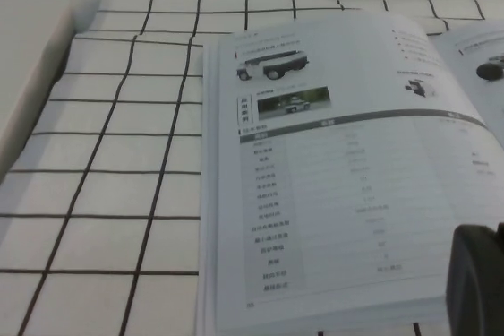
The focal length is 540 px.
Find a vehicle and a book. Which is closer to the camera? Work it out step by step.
Vehicle: at (273, 66), depth ≈ 43.1 cm
Book: at (361, 134), depth ≈ 35.0 cm
Compare the depths: 35.0 < 43.1
Closer to the camera: book
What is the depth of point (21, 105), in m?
0.397
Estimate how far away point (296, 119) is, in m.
0.374
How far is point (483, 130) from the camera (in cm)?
36.7
